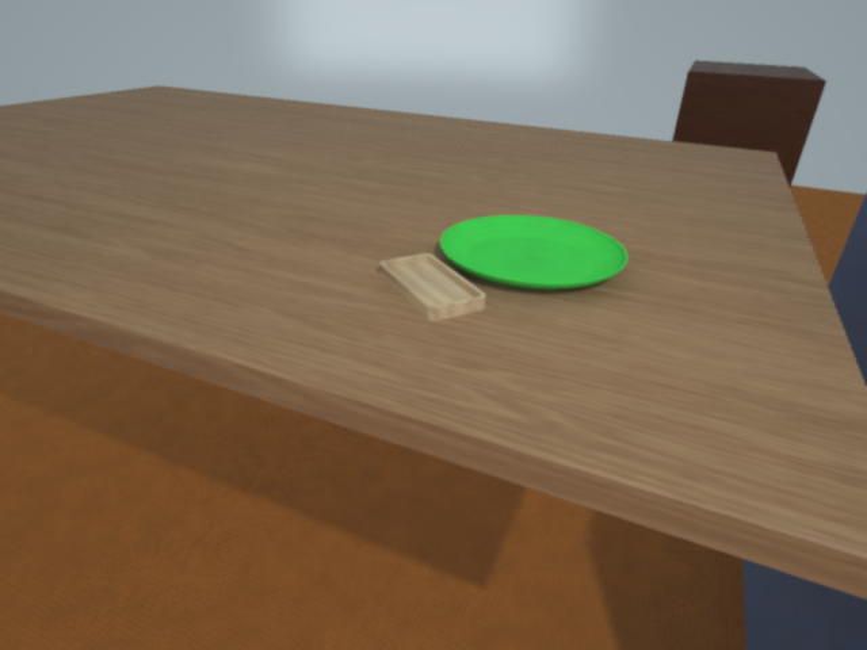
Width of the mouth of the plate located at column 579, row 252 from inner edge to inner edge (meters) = 0.18
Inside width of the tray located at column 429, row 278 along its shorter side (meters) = 0.05
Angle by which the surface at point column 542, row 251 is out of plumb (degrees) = 90
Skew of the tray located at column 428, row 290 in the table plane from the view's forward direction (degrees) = 30
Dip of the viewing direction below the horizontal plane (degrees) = 29
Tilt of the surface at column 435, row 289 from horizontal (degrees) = 0
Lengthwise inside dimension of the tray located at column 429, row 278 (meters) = 0.10
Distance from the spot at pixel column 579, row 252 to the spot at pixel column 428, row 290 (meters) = 0.19
